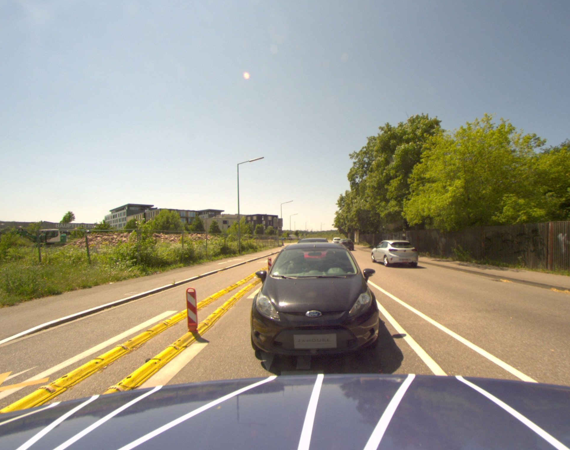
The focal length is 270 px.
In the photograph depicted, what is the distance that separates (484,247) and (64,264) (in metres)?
21.8

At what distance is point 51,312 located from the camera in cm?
698

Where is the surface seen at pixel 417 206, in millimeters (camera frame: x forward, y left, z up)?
(15914, -8353, 1132)

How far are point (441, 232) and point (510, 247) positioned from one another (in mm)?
5961

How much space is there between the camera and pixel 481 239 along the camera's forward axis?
44.7 ft

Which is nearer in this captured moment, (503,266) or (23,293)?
(23,293)

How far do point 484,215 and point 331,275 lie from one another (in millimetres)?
12373

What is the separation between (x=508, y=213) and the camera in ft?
35.4

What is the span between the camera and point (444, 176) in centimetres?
1351

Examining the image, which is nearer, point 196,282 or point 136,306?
point 136,306

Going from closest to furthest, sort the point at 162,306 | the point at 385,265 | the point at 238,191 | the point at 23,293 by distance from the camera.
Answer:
the point at 162,306 < the point at 23,293 < the point at 385,265 < the point at 238,191

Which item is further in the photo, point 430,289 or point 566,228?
point 566,228

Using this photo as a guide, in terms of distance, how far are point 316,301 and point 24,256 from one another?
67.1 feet

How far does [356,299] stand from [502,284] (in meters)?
9.01

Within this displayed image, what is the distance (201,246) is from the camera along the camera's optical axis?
1972cm

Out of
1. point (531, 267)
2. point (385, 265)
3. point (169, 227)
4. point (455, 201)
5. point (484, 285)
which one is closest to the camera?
point (484, 285)

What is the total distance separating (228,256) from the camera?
2237 cm

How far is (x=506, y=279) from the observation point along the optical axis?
893 cm

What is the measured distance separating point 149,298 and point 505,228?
50.2 ft

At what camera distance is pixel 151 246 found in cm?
1424

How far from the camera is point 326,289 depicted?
3709mm

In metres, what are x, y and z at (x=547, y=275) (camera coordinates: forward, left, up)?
(9.13, -10.28, -1.95)

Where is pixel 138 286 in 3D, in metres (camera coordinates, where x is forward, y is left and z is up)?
(10.28, 5.08, -2.20)
